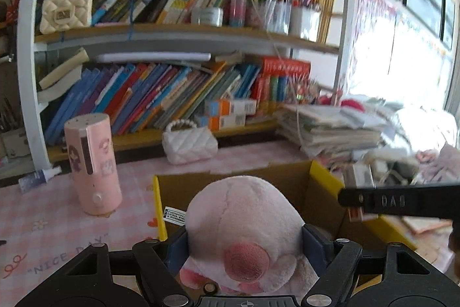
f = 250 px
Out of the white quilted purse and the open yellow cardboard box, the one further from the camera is the white quilted purse.
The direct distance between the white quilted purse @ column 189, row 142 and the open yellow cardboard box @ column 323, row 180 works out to 34.0 cm.
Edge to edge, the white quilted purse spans 12.9 cm.
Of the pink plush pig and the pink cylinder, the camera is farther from the pink cylinder.
